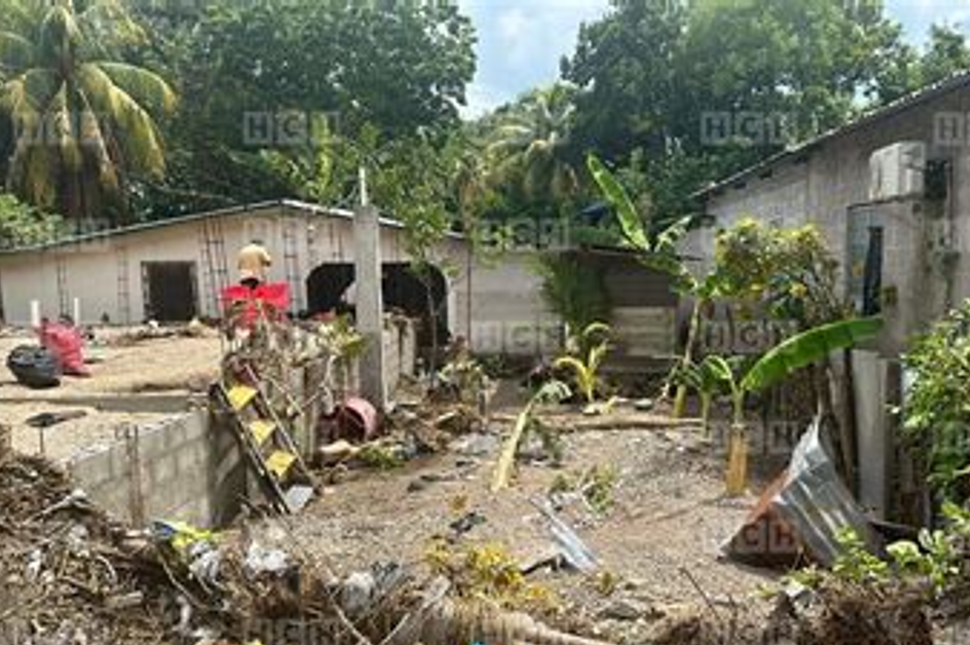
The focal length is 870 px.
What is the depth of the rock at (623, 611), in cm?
566.4
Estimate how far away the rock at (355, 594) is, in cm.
519.1
